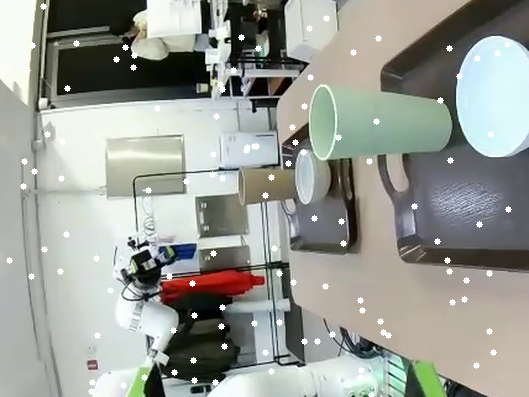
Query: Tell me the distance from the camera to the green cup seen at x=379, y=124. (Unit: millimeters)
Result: 470 mm
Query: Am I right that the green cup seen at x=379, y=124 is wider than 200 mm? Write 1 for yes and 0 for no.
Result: 0
